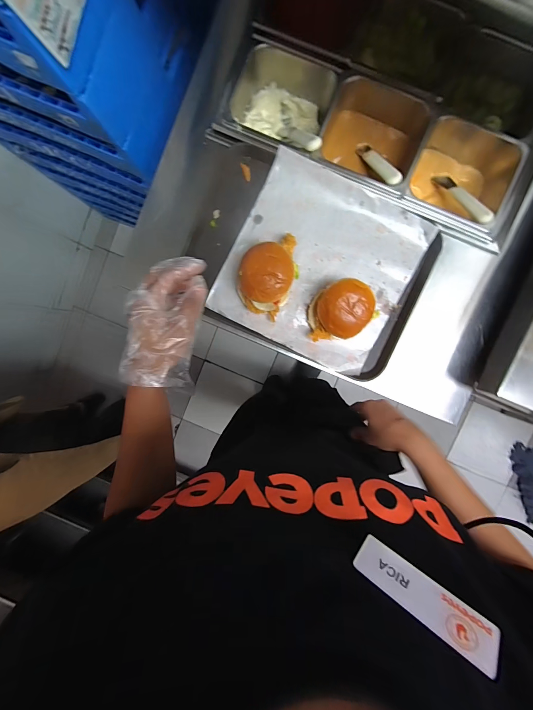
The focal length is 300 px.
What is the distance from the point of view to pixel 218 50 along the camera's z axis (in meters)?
0.693

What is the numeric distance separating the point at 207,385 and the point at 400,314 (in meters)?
1.036

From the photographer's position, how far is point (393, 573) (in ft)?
0.601

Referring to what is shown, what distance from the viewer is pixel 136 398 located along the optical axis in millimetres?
324

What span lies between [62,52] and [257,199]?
30.6 cm

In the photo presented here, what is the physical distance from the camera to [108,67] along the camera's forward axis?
467 millimetres

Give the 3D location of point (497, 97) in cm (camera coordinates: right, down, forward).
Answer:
(41.7, -46.7, 53.6)

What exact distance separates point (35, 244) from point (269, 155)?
1148mm

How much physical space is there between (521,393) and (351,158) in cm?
48.9

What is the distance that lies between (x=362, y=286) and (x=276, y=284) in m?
0.132

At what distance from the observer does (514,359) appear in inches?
17.96

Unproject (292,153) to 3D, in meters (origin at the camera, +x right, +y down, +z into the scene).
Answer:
(0.044, -0.337, 0.495)

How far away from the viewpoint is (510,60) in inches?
21.25

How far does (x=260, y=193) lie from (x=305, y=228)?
0.326 ft

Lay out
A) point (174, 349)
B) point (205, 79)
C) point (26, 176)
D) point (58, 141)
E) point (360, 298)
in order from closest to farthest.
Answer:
point (174, 349) → point (360, 298) → point (58, 141) → point (205, 79) → point (26, 176)

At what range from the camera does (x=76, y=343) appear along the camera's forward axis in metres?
1.421

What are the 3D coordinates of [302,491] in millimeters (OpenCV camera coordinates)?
(29, 113, 244)

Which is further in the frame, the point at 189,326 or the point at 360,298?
the point at 360,298

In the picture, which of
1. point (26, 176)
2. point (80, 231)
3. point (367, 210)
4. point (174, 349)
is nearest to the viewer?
point (174, 349)

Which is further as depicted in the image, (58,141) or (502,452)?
(502,452)

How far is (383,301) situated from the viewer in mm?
526

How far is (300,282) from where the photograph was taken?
1.729 feet
